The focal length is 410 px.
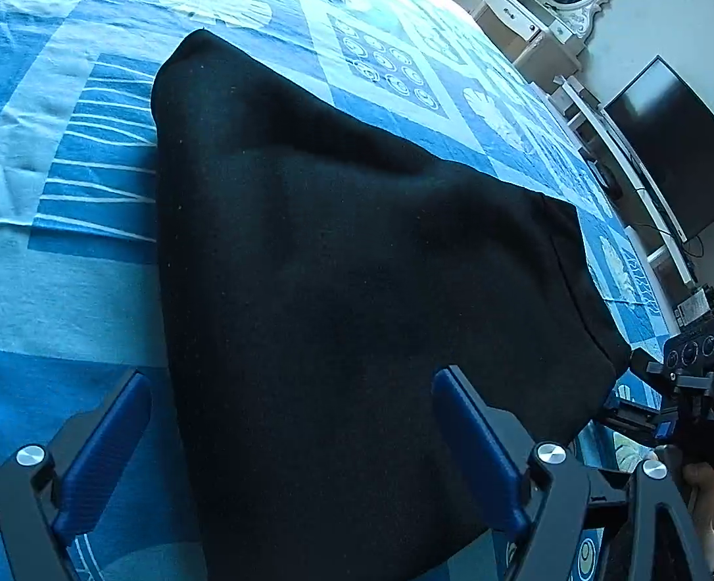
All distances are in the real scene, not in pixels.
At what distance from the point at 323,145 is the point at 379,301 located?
9.0cm

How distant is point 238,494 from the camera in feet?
0.35

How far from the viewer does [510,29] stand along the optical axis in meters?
1.96

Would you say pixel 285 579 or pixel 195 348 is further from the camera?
pixel 195 348

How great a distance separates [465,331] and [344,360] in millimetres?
77

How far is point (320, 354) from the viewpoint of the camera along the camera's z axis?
0.478 ft

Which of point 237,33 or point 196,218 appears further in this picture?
point 237,33

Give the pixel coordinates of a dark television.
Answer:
(682, 149)

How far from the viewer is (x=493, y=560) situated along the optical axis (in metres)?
0.18

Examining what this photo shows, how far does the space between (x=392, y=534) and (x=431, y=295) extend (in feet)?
0.37

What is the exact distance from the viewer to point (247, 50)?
10.68 inches

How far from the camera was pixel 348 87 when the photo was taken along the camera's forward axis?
0.33m

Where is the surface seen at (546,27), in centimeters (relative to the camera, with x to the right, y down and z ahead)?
(114.1, -142.4, 175.4)

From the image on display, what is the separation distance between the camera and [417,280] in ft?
0.64

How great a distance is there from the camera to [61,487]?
5.6 centimetres

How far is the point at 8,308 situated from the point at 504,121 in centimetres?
66.8

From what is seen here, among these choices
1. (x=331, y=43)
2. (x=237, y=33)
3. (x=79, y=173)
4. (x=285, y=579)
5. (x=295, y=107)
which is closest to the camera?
(x=285, y=579)

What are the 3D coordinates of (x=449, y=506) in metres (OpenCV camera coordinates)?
(0.040, 0.086, 0.143)
